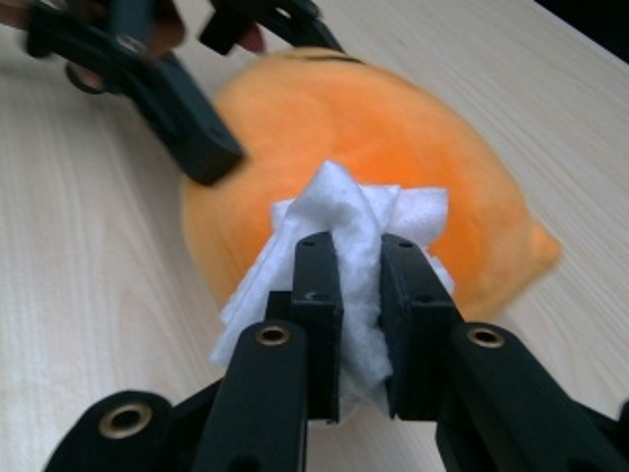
Q: Estimate the distance from the camera to the spot at <346, 236>. [inches] Roughly is fine.
A: 4 inches
Q: Of the spot at <154, 305> and the spot at <472, 294>, which sits deeper in the scene?
A: the spot at <154, 305>
Q: What's the z-distance of the spot at <187, 384> from the camera in inches? Roughly is fine.
A: 7 inches
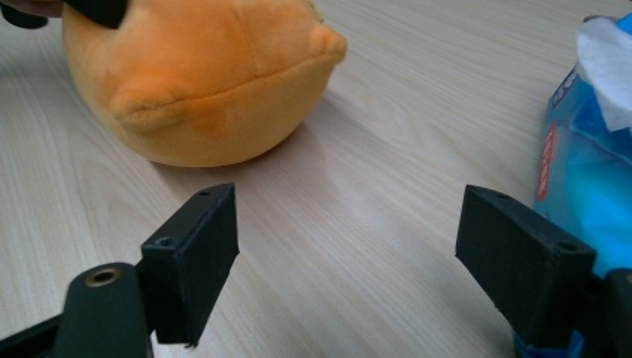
Q: Estimate the distance from the camera to the spot at <190, 225>. [inches] Roughly is fine.
A: 3 inches
Q: Of the spot at <240, 140> and the spot at <586, 223>, which sits deeper in the scene?
A: the spot at <240, 140>
Q: What's the z-distance of the spot at <193, 155> from the camera in inches? Roughly is fine.
A: 6 inches
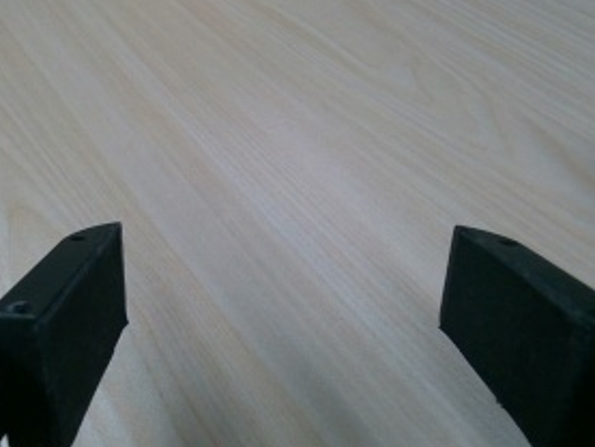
Q: Estimate the distance from the camera to the spot at <576, 138>. [inches] Roughly is fine.
A: 8 inches
Q: Of the spot at <211, 203> and the spot at <286, 119>, which sits deeper in the scene?
A: the spot at <286, 119>
Q: What's the z-distance of the spot at <211, 233> from the camera in inches? Roughly is fine.
A: 6 inches
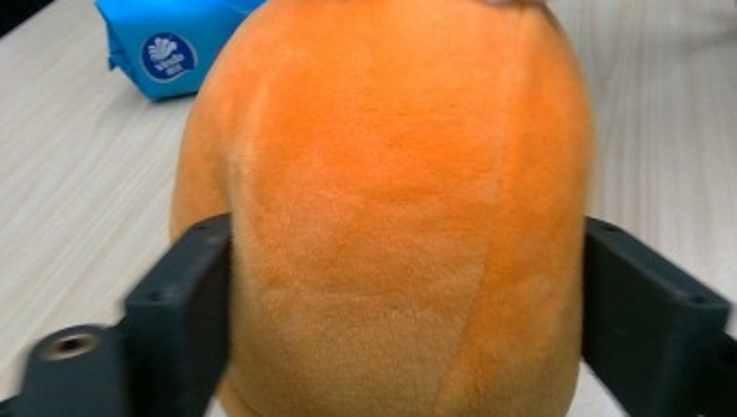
Q: Estimate the distance from the camera to the spot at <267, 94>. [inches] Roughly is fine.
A: 3 inches
Q: What's the z-distance of the spot at <629, 173> from the camera in inches? Roughly is fine.
A: 8 inches
